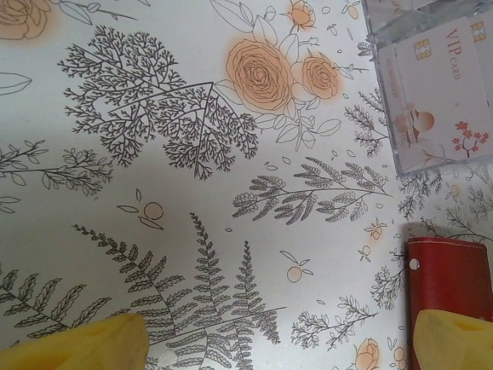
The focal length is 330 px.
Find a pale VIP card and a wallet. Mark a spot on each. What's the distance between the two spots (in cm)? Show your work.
Pale VIP card: at (447, 112), depth ≈ 20.5 cm
Wallet: at (449, 272), depth ≈ 19.7 cm
Difference across the image ≈ 9.8 cm
Depth difference = 20.5 − 19.7 = 0.8 cm
Total distance = √(difference across the image² + depth difference²) = √(9.8² + 0.8²) = 9.8 cm
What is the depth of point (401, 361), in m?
0.193
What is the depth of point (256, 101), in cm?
17.0
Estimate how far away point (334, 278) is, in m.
0.177
